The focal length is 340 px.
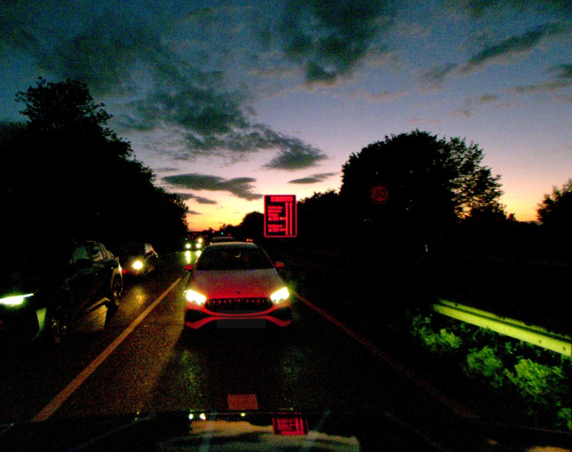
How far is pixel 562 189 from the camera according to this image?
3470 centimetres

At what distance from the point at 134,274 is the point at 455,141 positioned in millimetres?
31032

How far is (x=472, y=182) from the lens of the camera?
33398mm

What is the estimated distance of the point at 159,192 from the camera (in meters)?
59.3

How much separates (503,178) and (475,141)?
3.82m

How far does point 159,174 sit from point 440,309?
6026 centimetres

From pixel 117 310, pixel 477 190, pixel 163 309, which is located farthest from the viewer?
pixel 477 190

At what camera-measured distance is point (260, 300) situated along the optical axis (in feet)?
16.6

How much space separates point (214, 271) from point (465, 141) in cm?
3233

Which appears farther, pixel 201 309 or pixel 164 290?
pixel 164 290

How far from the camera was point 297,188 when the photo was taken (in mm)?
26871

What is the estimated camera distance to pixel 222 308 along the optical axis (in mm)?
4791

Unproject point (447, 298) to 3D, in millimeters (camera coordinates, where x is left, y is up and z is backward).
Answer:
(-2242, -1056, -5476)

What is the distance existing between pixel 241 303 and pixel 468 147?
34.2m

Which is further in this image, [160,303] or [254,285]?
[160,303]

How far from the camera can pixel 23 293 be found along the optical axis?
13.0 ft

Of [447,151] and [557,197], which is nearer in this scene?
[447,151]

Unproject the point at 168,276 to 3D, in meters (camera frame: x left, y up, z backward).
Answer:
(5.36, -2.25, -14.46)

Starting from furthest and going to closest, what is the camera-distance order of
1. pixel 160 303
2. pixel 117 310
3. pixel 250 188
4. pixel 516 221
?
pixel 516 221
pixel 250 188
pixel 160 303
pixel 117 310

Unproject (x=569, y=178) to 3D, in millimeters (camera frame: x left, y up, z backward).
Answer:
(-23637, 4012, -35302)

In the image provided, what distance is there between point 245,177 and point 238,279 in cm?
2081

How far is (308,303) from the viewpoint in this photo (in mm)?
8541

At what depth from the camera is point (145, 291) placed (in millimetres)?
10188
